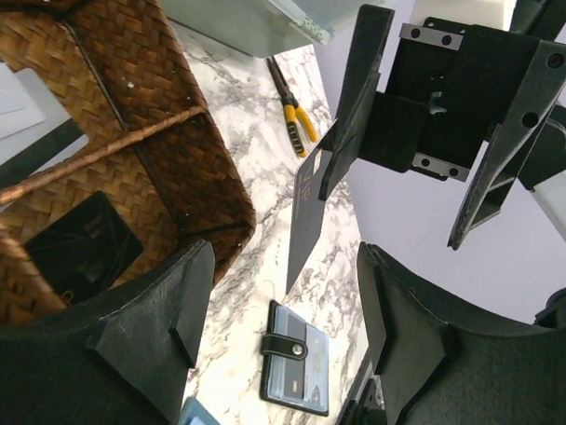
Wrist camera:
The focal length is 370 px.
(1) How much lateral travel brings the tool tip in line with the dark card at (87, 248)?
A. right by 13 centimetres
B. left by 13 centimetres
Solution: B. left by 13 centimetres
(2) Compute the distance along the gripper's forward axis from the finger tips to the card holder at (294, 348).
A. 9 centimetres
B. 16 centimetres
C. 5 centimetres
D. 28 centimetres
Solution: C. 5 centimetres
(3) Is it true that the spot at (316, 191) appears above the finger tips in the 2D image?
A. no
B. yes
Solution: B. yes
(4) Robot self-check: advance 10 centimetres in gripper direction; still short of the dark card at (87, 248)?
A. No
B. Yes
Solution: A. No
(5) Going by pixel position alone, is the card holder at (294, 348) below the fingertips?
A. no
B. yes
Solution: B. yes
